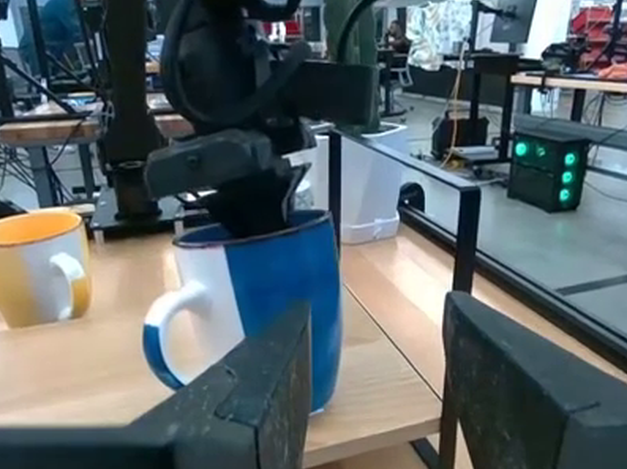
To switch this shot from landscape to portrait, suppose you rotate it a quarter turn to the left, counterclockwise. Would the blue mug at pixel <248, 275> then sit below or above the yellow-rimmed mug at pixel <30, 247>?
above
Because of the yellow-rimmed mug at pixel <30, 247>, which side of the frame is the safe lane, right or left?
right
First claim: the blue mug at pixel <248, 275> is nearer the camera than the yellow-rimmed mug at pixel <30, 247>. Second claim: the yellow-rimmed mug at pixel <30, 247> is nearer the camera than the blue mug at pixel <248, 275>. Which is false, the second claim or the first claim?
the second claim
